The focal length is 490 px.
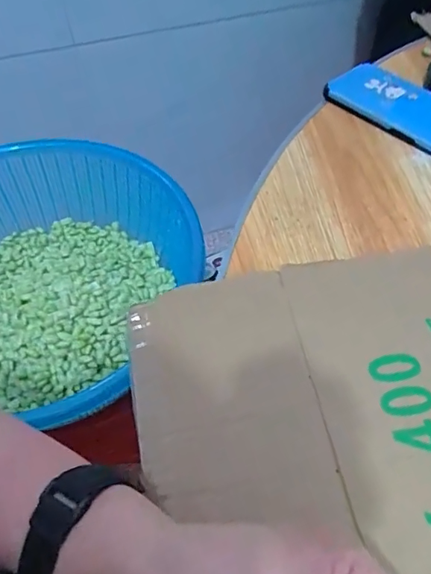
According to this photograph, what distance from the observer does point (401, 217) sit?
1.354ft

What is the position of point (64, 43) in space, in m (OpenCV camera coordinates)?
(-0.258, -0.415, 0.845)

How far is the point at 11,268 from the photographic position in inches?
26.92

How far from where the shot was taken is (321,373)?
320mm

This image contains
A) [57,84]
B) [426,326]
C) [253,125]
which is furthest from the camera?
[253,125]

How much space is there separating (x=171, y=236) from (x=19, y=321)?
0.765 feet

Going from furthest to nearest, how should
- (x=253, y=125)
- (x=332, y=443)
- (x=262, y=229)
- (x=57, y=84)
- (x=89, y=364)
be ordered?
1. (x=253, y=125)
2. (x=57, y=84)
3. (x=89, y=364)
4. (x=262, y=229)
5. (x=332, y=443)

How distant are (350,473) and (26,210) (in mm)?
592

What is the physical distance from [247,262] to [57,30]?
633mm

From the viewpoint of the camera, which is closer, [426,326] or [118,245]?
[426,326]

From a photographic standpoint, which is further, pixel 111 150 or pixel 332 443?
pixel 111 150

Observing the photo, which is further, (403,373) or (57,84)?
(57,84)

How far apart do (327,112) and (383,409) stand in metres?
0.310

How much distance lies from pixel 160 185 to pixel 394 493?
50.0 cm

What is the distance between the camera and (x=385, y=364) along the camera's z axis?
1.059 feet

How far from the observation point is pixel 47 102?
42.62 inches

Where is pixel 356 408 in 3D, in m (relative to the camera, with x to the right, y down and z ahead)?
(0.090, 0.078, 0.308)

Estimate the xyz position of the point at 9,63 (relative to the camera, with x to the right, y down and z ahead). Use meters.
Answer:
(-0.362, -0.392, 0.869)

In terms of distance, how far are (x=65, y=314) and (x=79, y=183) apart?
0.227 metres

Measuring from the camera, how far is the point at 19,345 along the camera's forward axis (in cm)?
57.6

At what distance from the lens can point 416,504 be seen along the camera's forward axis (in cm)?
27.5

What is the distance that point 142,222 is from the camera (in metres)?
0.713

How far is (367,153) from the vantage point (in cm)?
45.0
